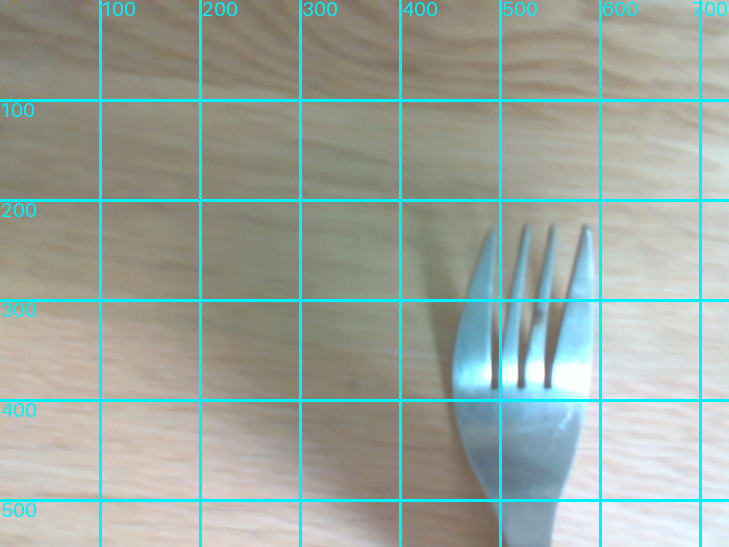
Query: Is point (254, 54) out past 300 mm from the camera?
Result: No
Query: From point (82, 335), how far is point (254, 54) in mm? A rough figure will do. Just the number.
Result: 67
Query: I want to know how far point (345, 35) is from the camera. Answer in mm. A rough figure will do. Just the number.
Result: 141
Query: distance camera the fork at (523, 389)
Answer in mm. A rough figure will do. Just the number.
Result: 141
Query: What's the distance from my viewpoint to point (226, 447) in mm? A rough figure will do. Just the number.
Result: 143
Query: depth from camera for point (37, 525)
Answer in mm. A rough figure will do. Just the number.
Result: 142
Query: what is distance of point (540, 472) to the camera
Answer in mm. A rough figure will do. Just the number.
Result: 139
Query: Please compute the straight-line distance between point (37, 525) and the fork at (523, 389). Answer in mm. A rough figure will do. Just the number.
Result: 103
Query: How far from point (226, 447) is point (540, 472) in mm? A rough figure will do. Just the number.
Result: 64
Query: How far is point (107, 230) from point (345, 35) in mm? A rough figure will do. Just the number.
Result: 62
